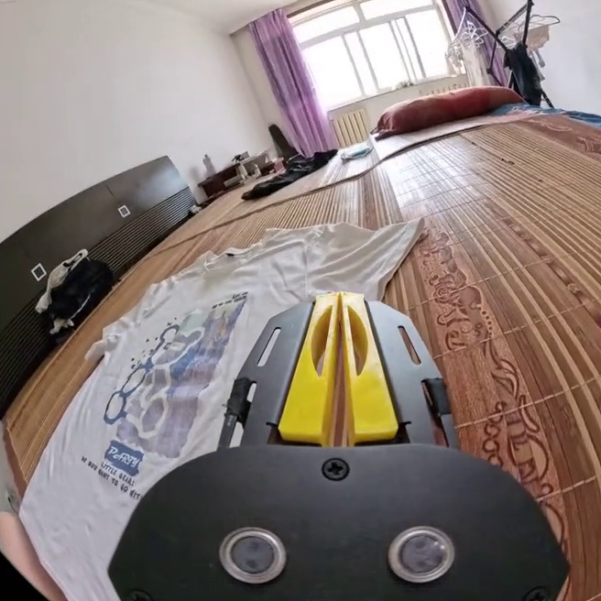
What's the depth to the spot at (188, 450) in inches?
10.1 in
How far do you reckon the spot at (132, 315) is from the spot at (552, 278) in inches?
33.6 in
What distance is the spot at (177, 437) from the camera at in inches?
11.0 in
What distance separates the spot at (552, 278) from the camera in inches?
6.1 in
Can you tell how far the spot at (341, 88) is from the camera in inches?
125.7 in
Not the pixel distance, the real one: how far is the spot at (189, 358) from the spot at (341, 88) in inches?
177.9 in
